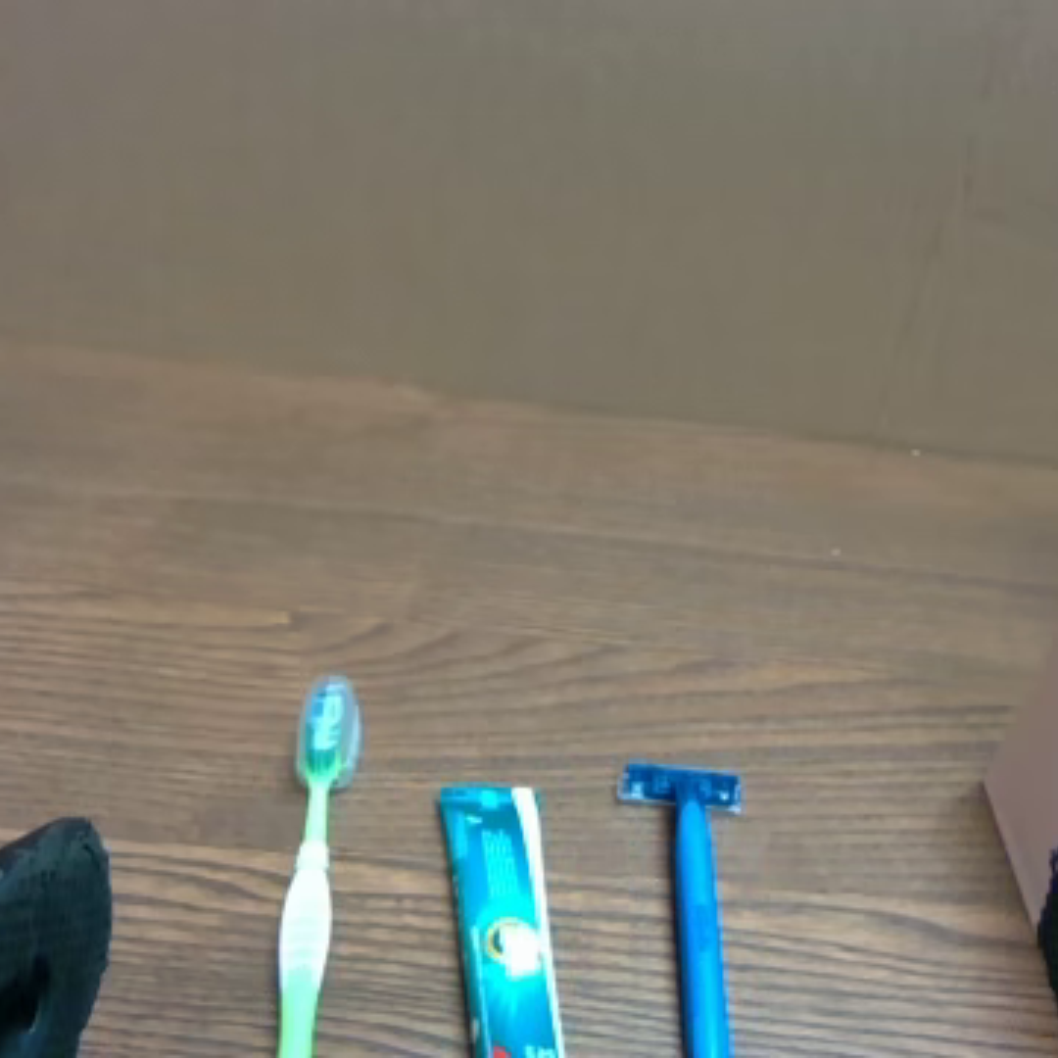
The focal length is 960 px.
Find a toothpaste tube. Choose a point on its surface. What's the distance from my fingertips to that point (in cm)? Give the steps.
Where the fingertips would meet: pixel (576, 869), depth: about 9.5 cm
Toothpaste tube: pixel (495, 824), depth: about 30.1 cm
Forward = object depth - fingertip depth = 30.1 - 9.5 = 20.6 cm
Right of the fingertips: about -2.8 cm
Down from the fingertips: about 5.8 cm
Total distance = sqrt(forward^2 + right^2 + down^2) = sqrt(20.6^2 + (-2.8)^2 + 5.8^2) = 21.6 cm
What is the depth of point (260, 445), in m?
0.515
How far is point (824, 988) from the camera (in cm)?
27.8
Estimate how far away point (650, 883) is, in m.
0.301
